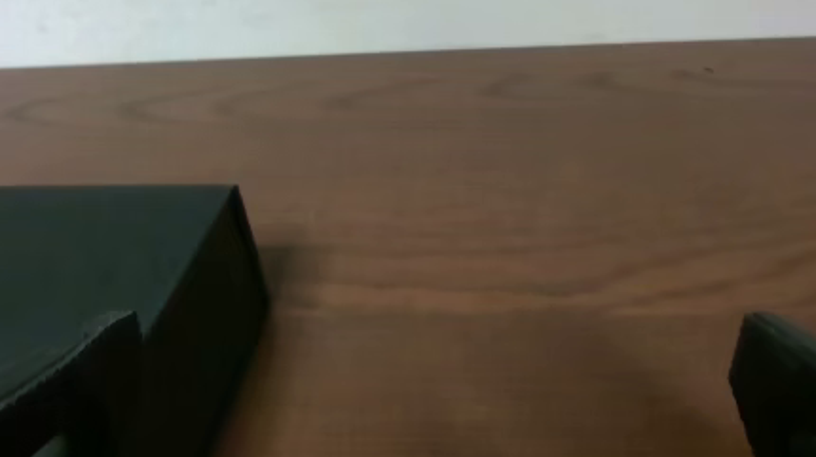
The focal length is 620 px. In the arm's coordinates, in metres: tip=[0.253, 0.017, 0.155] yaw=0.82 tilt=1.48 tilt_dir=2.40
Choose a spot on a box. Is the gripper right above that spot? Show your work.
Box: pixel (23, 281)
Spot straight below the gripper: below the image
Error right in the image ≈ -0.173 m
Error up in the image ≈ 0.119 m
Image right, in the arm's axes = (cos(yaw), sin(yaw)) = (cos(0.82), sin(0.82)) = (0.682, 0.731)
Image up, in the arm's axes = (-sin(yaw), cos(yaw)) = (-0.731, 0.682)
Move = error right × image right + error up × image up = -0.173 × (0.682, 0.731) + 0.119 × (-0.731, 0.682) = (-0.205, -0.045) m
New position = tip + move = (0.253, 0.017) + (-0.205, -0.045) = (0.048, -0.028) m
Length of the move = √((-0.205)² + (-0.045)²) = 0.210 m
Lined up (within 0.02 m)? 0.210 ≥ 0.02, so no
